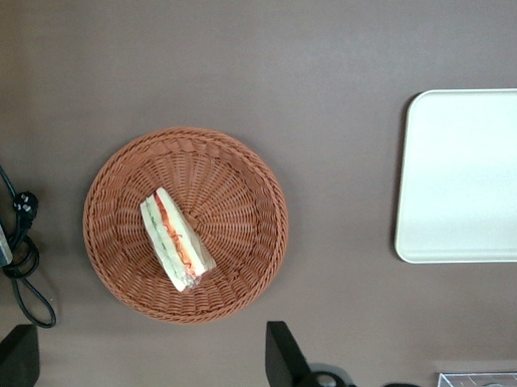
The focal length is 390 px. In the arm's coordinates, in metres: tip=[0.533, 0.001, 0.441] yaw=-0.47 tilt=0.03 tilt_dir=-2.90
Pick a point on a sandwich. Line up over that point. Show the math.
Sandwich: at (177, 240)
Spot straight below the gripper: (199, 180)
Offset right in the image ≈ -0.029 m
Offset up in the image ≈ -0.070 m
Image right, in the arm's axes = (cos(yaw), sin(yaw)) = (cos(-0.47), sin(-0.47)) = (0.892, -0.453)
Image up, in the arm's axes = (-sin(yaw), cos(yaw)) = (0.453, 0.892)
Move = offset right * image right + offset up * image up = -0.029 * (0.892, -0.453) + (-0.070) * (0.453, 0.892) = (-0.058, -0.049) m
New position = tip + move = (0.533, 0.001) + (-0.058, -0.049) = (0.475, -0.048) m
Distance to move = sqrt((-0.058)^2 + (-0.049)^2) = 0.076 m
Lined up already (within 0.02 m)? 0.076 >= 0.02, so no
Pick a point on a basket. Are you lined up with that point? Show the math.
Basket: at (240, 203)
Spot straight below the gripper: (199, 180)
Offset right in the image ≈ 0.061 m
Offset up in the image ≈ -0.036 m
Image right, in the arm's axes = (cos(yaw), sin(yaw)) = (cos(-0.47), sin(-0.47)) = (0.892, -0.453)
Image up, in the arm's axes = (-sin(yaw), cos(yaw)) = (0.453, 0.892)
Move = offset right * image right + offset up * image up = 0.061 * (0.892, -0.453) + (-0.036) * (0.453, 0.892) = (0.038, -0.060) m
New position = tip + move = (0.533, 0.001) + (0.038, -0.060) = (0.571, -0.059) m
Distance to move = sqrt(0.038^2 + (-0.060)^2) = 0.071 m
Lined up (within 0.02 m)? 0.071 >= 0.02, so no
